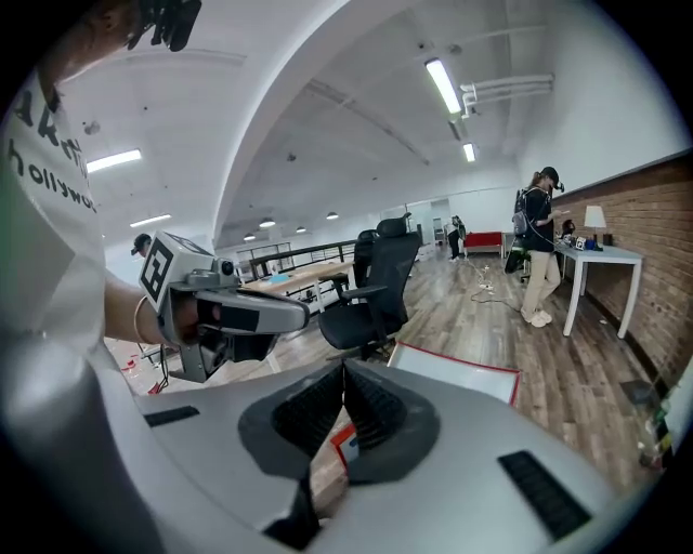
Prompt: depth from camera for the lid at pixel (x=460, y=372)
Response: 347 millimetres

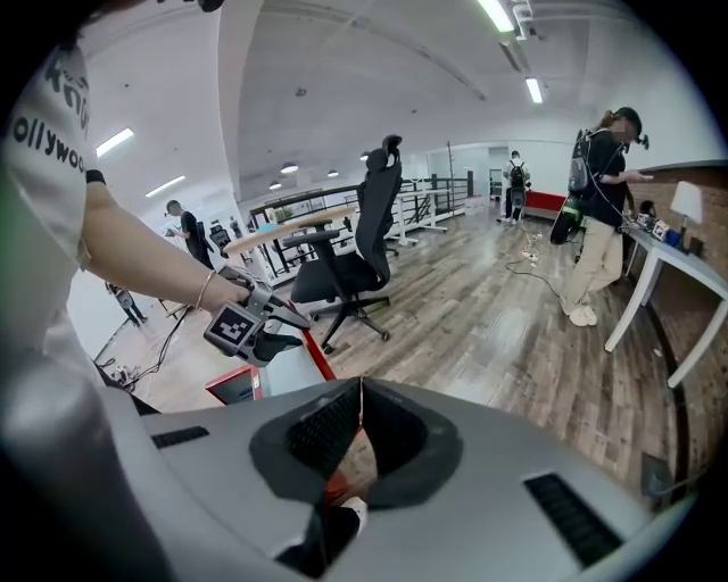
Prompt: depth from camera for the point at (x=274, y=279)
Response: 2110 millimetres

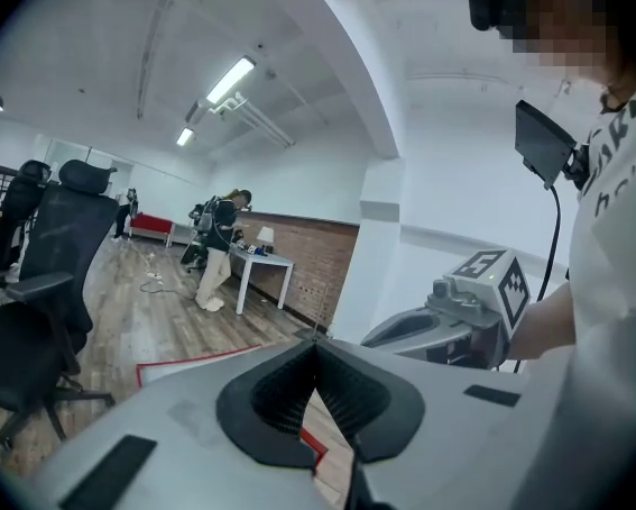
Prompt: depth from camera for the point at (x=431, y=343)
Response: 125 millimetres

